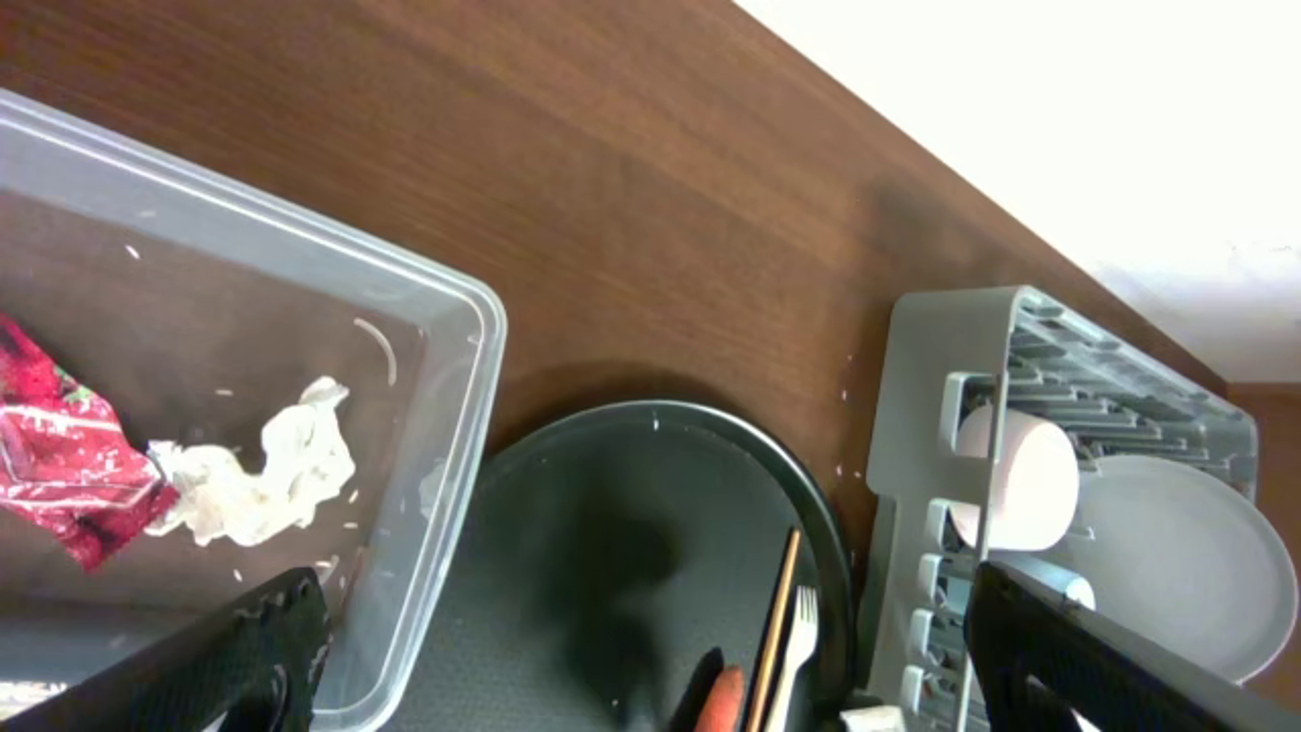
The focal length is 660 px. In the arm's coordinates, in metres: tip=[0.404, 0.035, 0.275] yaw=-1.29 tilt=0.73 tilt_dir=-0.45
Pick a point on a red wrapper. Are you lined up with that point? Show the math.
Red wrapper: pixel (84, 486)
Spot straight below the gripper: (365, 457)
Error right in the image ≈ -0.109 m
Error up in the image ≈ -0.008 m
Image right, in the arm's axes = (cos(yaw), sin(yaw)) = (cos(-1.29), sin(-1.29)) = (0.277, -0.961)
Image up, in the arm's axes = (-sin(yaw), cos(yaw)) = (0.961, 0.277)
Move = error right * image right + error up * image up = -0.109 * (0.277, -0.961) + (-0.008) * (0.961, 0.277) = (-0.038, 0.103) m
Target = tip + move = (0.404, 0.035) + (-0.038, 0.103) = (0.366, 0.138) m
Length of the move = sqrt((-0.038)^2 + 0.103^2) = 0.110 m
Lined up (within 0.02 m)? 0.110 >= 0.02, so no
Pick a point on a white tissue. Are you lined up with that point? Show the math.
White tissue: pixel (236, 505)
Spot straight below the gripper: (365, 457)
Error right in the image ≈ -0.055 m
Error up in the image ≈ -0.018 m
Image right, in the arm's axes = (cos(yaw), sin(yaw)) = (cos(-1.29), sin(-1.29)) = (0.277, -0.961)
Image up, in the arm's axes = (-sin(yaw), cos(yaw)) = (0.961, 0.277)
Move = error right * image right + error up * image up = -0.055 * (0.277, -0.961) + (-0.018) * (0.961, 0.277) = (-0.033, 0.048) m
Target = tip + move = (0.404, 0.035) + (-0.033, 0.048) = (0.371, 0.083) m
Length of the move = sqrt((-0.033)^2 + 0.048^2) = 0.058 m
Lined up (within 0.02 m)? 0.058 >= 0.02, so no
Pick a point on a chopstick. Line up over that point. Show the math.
Chopstick: pixel (793, 541)
Spot straight below the gripper: (365, 457)
Error right in the image ≈ 0.294 m
Error up in the image ≈ -0.070 m
Image right, in the arm's axes = (cos(yaw), sin(yaw)) = (cos(-1.29), sin(-1.29)) = (0.277, -0.961)
Image up, in the arm's axes = (-sin(yaw), cos(yaw)) = (0.961, 0.277)
Move = error right * image right + error up * image up = 0.294 * (0.277, -0.961) + (-0.070) * (0.961, 0.277) = (0.014, -0.302) m
Target = tip + move = (0.404, 0.035) + (0.014, -0.302) = (0.418, -0.267) m
Length of the move = sqrt(0.014^2 + (-0.302)^2) = 0.302 m
Lined up before the move (within 0.02 m)? 0.302 >= 0.02, so no
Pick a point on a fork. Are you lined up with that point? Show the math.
Fork: pixel (801, 641)
Spot straight below the gripper: (365, 457)
Error right in the image ≈ 0.298 m
Error up in the image ≈ -0.141 m
Image right, in the arm's axes = (cos(yaw), sin(yaw)) = (cos(-1.29), sin(-1.29)) = (0.277, -0.961)
Image up, in the arm's axes = (-sin(yaw), cos(yaw)) = (0.961, 0.277)
Move = error right * image right + error up * image up = 0.298 * (0.277, -0.961) + (-0.141) * (0.961, 0.277) = (-0.053, -0.325) m
Target = tip + move = (0.404, 0.035) + (-0.053, -0.325) = (0.351, -0.290) m
Length of the move = sqrt((-0.053)^2 + (-0.325)^2) = 0.329 m
Lined up (within 0.02 m)? 0.329 >= 0.02, so no
